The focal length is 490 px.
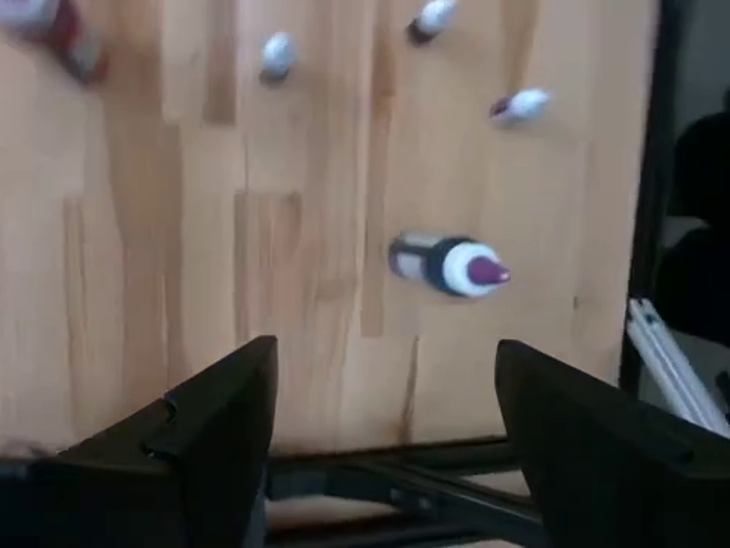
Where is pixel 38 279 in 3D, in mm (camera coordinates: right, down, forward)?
(-190, 3, 279)

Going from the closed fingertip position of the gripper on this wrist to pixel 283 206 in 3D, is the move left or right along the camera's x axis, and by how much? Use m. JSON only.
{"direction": "left", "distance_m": 0.060}

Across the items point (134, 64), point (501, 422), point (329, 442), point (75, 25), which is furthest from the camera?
point (501, 422)

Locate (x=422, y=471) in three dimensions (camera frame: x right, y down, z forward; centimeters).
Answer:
(3.9, 13.6, 34.0)

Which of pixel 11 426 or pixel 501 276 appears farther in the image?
pixel 11 426

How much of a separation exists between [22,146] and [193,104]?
9.8 centimetres

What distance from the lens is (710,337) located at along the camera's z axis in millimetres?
425

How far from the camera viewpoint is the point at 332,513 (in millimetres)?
349

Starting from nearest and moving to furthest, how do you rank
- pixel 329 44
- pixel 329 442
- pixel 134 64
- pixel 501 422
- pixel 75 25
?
1. pixel 75 25
2. pixel 134 64
3. pixel 329 44
4. pixel 329 442
5. pixel 501 422

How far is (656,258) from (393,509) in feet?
0.947

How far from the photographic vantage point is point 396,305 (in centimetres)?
34.7

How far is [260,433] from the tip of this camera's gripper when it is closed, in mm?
33

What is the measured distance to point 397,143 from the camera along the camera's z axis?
1.098 ft

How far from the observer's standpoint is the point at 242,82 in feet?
0.989

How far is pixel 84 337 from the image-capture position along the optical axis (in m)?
0.291

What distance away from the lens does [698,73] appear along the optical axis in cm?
39.5

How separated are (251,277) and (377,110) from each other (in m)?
0.138

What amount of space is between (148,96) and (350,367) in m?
0.214

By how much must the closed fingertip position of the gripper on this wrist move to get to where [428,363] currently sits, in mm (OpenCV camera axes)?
(39, 45, 250)

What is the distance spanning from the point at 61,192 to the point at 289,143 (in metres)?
0.137

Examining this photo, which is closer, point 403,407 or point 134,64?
point 134,64

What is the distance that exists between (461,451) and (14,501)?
1.199 feet

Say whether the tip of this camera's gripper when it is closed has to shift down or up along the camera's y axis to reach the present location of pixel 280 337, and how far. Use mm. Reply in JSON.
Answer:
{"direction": "down", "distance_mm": 22}

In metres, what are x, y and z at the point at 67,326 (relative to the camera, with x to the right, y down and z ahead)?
(-0.177, 0.031, 0.287)

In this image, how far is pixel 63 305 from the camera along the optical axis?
0.285 metres

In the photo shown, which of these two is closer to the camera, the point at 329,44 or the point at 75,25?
the point at 75,25

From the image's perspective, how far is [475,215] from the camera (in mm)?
357
